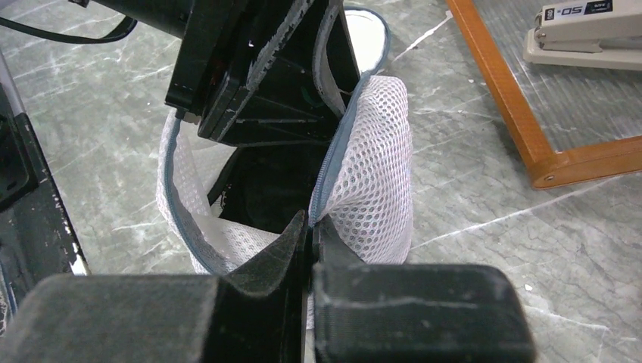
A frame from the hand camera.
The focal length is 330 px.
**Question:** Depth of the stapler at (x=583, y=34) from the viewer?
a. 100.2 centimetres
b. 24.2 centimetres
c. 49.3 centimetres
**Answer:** b

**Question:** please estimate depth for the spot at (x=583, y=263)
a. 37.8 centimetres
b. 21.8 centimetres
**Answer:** b

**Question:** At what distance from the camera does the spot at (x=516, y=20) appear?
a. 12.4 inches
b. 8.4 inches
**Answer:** a

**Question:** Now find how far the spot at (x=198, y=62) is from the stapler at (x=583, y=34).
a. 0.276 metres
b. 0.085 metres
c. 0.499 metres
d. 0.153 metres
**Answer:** a

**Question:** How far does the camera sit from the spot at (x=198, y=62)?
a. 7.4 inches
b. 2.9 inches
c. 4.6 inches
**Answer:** c

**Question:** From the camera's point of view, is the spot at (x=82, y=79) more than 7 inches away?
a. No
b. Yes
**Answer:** b

